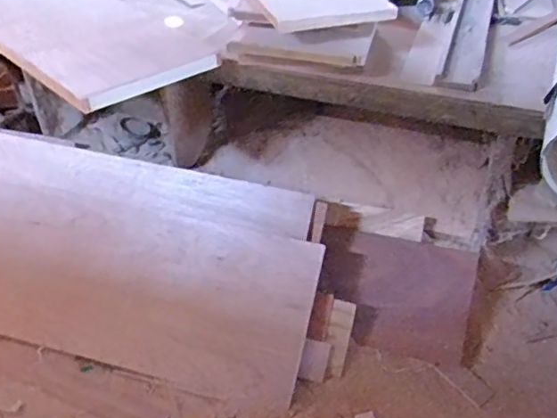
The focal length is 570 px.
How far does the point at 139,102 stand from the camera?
2414mm

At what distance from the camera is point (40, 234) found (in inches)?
74.04

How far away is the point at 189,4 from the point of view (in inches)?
86.53

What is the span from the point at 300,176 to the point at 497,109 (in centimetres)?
71.9

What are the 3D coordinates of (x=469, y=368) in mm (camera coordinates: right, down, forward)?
(621, 519, 1787)

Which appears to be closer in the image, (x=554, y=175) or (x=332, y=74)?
(x=554, y=175)

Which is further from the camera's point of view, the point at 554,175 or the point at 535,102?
the point at 535,102

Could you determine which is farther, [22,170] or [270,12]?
[22,170]

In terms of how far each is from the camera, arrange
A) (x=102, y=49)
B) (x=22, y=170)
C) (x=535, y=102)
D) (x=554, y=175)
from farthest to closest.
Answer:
(x=22, y=170)
(x=102, y=49)
(x=535, y=102)
(x=554, y=175)

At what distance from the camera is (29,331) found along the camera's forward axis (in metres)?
1.95

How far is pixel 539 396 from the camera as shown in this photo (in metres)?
1.74

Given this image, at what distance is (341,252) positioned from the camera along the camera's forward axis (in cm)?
196.1

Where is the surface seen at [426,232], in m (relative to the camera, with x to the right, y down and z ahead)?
(0.512, 0.080, 1.931)

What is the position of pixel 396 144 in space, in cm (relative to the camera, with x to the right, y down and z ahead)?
(40.7, -21.9, 194.9)

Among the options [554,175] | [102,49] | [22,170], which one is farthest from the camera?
[22,170]

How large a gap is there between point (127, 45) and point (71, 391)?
1.09 metres

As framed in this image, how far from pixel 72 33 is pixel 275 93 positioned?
66.7 cm

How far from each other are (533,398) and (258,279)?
95.6cm

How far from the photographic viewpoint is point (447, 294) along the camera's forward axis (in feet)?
6.16

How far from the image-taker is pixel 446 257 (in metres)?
1.87

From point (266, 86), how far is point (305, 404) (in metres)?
1.00

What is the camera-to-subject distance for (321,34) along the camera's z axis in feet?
5.43

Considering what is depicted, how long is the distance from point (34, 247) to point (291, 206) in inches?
32.17
